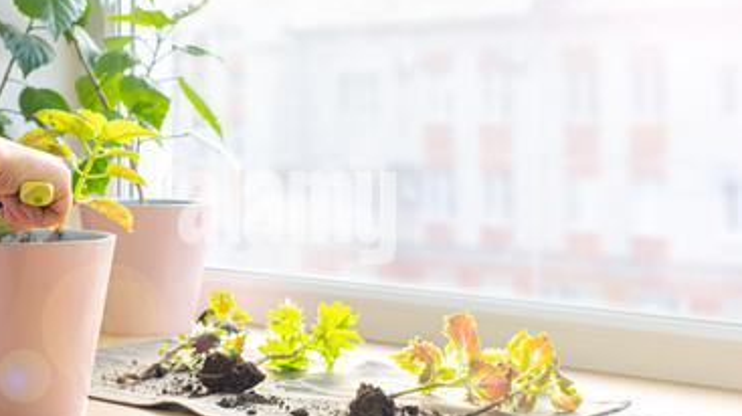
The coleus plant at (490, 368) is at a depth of 5.5 ft.
